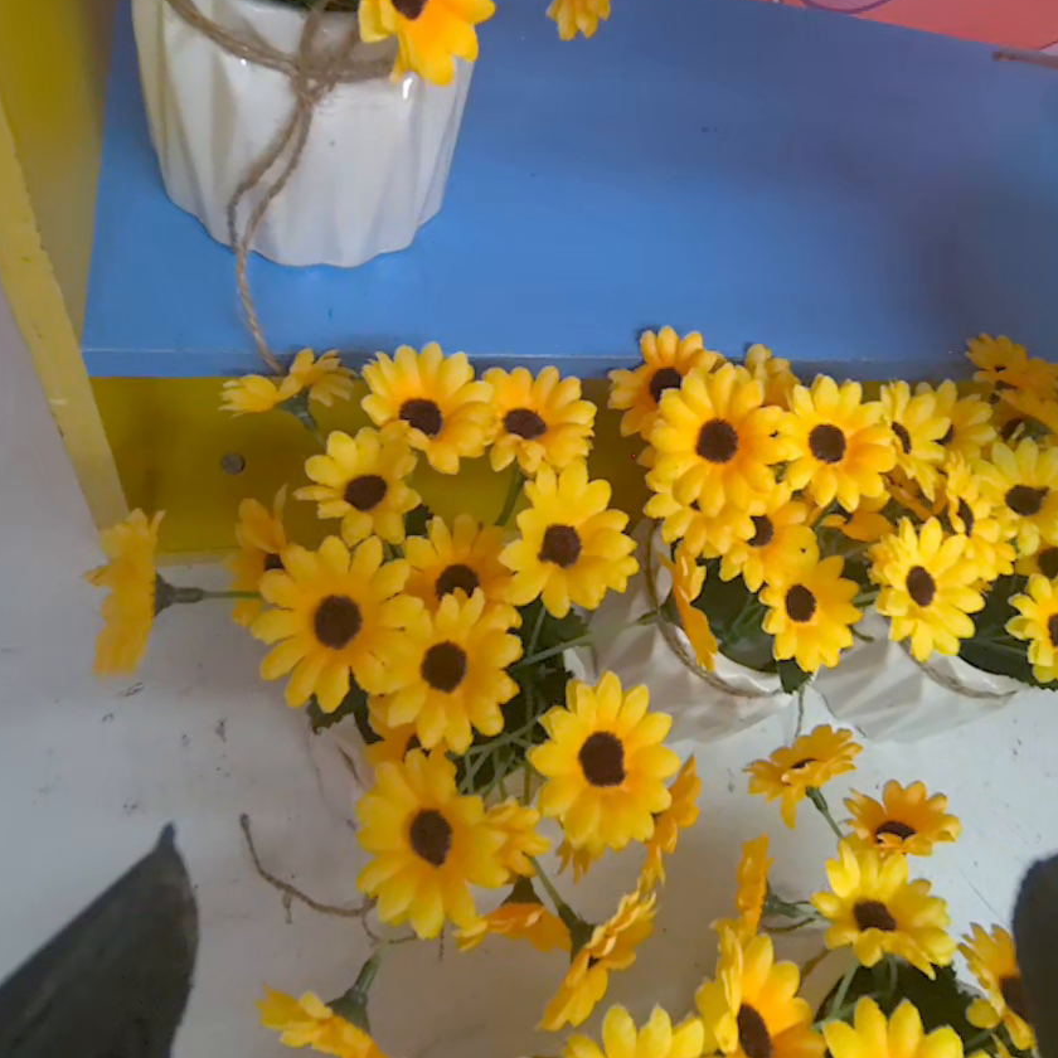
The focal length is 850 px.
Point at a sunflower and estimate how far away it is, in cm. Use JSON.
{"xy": [339, 615], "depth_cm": 19.4}
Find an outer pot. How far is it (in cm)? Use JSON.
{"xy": [364, 190], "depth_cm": 23.6}
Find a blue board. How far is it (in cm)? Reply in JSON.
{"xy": [843, 190], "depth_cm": 35.6}
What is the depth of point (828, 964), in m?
0.22
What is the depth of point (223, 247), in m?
0.25
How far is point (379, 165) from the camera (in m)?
0.23
